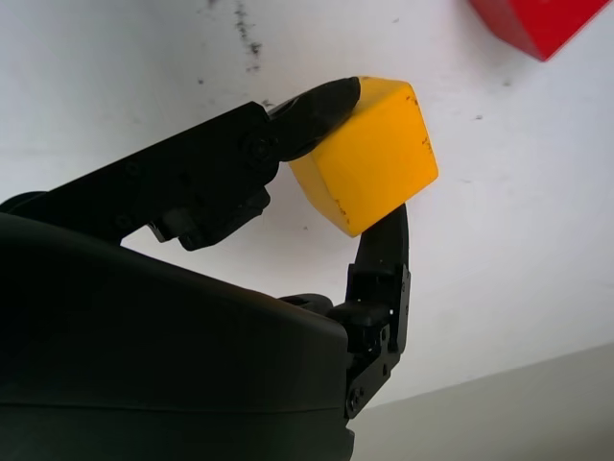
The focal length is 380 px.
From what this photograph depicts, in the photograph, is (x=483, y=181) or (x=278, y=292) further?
(x=278, y=292)

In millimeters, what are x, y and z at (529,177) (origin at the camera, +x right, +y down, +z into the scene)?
(178, -45, 312)

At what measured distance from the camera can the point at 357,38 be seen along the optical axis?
20.1cm

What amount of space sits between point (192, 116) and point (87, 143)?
59 mm

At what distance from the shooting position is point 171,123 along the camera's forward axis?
210 millimetres

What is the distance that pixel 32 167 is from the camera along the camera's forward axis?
0.687ft

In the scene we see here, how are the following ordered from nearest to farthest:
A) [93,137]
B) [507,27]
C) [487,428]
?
[507,27], [93,137], [487,428]

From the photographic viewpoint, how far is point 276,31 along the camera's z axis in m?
0.189

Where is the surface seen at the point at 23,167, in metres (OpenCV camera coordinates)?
(-0.163, -0.036, 0.208)

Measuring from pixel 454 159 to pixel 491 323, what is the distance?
0.317m

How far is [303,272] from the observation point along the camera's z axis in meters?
0.330

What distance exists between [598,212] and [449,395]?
1.456 feet

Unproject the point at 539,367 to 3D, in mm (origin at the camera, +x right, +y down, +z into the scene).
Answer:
(413, 249, 686)

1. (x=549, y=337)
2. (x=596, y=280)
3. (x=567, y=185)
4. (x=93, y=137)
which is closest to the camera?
(x=93, y=137)

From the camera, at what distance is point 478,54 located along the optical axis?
8.78 inches

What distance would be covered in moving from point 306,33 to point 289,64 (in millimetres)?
18

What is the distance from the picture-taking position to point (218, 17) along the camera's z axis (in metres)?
0.179

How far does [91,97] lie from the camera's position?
191 millimetres

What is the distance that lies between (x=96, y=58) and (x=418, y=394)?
65.6 centimetres

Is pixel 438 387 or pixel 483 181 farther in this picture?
pixel 438 387

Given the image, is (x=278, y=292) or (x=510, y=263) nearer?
(x=278, y=292)

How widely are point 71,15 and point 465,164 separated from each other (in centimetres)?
25.6

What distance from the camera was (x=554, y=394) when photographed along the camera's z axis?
83.4 cm
